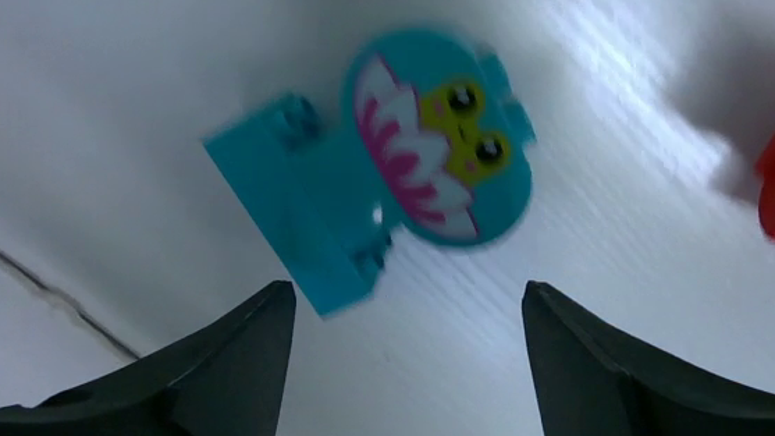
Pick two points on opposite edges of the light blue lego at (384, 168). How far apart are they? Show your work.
Actual span ≈ 7.9 cm
Edge pixels: (268, 239), (510, 93)
Span in the image = √((510 − 268)² + (239 − 93)²) = 283 px
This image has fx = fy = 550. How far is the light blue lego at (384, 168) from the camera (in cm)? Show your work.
Depth = focal length × actual span / span in the image = 550 × 7.9 / 283 = 15.4 cm
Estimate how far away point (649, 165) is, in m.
0.169
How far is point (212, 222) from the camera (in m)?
0.193
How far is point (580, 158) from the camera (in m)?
0.171
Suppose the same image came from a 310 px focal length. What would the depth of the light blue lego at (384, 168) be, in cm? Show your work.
Depth = focal length × actual span / span in the image = 310 × 7.9 / 283 = 8.7 cm
